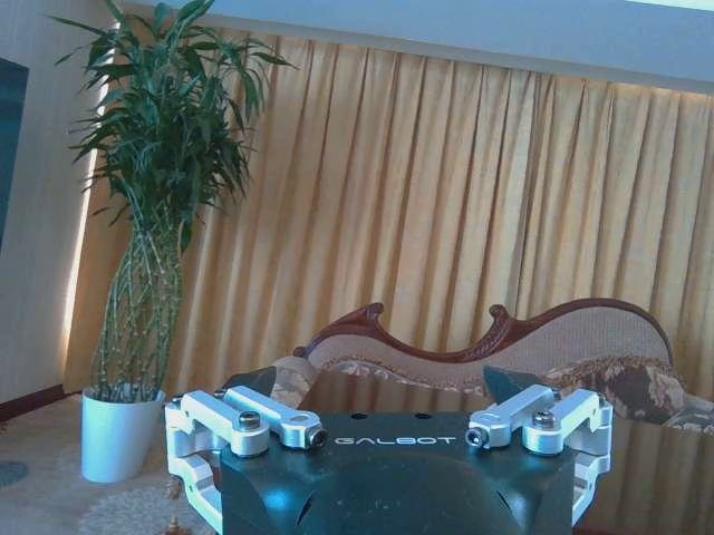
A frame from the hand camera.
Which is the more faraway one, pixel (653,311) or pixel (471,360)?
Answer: Pixel (653,311) is farther.
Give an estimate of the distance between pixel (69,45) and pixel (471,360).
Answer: Around 2.56 meters.
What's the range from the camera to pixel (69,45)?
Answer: About 2.25 meters from the camera.
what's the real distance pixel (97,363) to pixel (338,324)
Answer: Just about 1.03 meters.
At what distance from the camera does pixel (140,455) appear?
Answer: Roughly 1.91 meters from the viewpoint.
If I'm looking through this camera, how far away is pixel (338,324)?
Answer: Its depth is about 2.03 meters.
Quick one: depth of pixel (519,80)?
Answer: 2.53 meters from the camera.
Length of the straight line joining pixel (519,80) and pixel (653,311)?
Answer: Around 1.54 meters.
